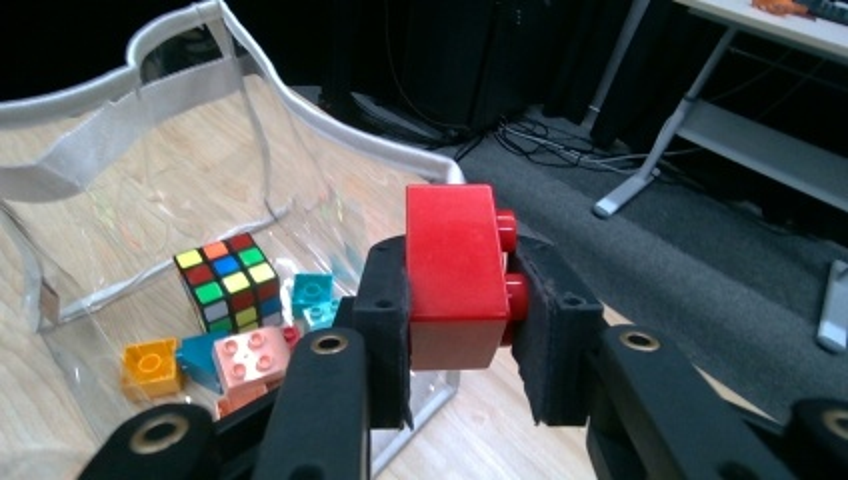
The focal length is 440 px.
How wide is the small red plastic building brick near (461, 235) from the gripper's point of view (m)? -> 0.023 m
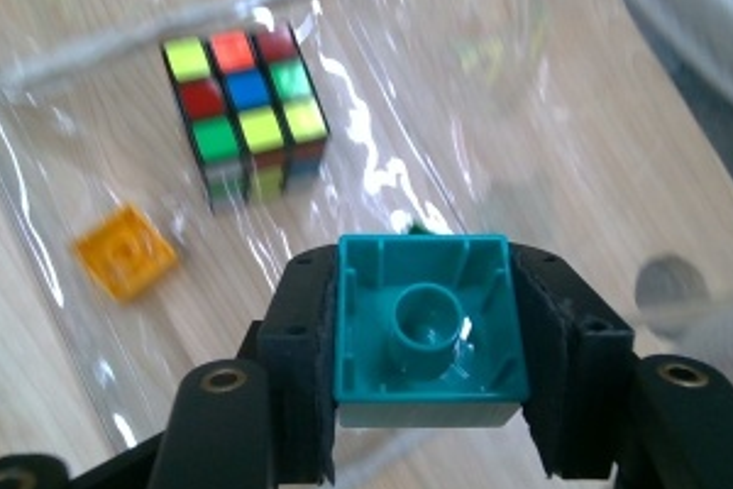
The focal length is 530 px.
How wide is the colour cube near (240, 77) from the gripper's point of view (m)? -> 0.054 m
